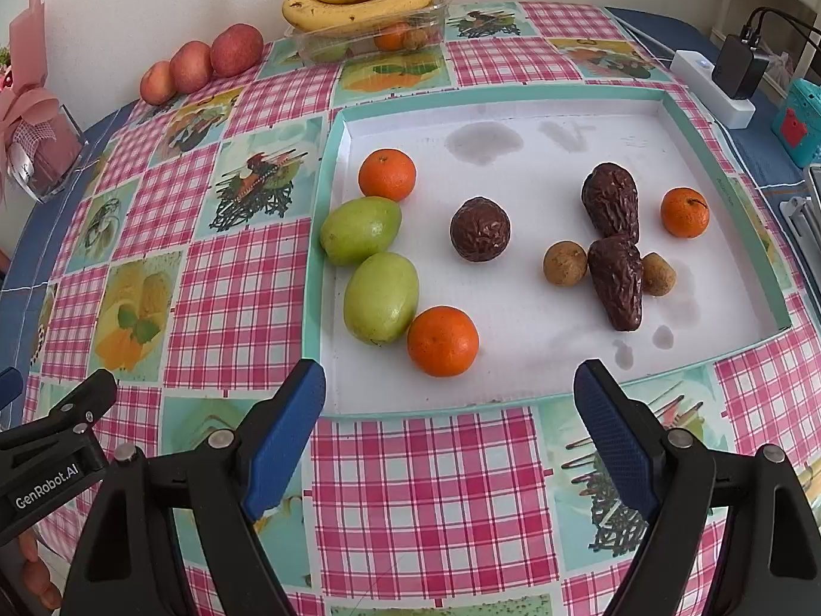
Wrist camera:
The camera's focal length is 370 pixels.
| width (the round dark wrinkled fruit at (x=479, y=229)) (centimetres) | 3 |
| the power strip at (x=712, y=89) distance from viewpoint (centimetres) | 28 |
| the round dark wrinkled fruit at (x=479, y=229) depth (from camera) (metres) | 0.20 |
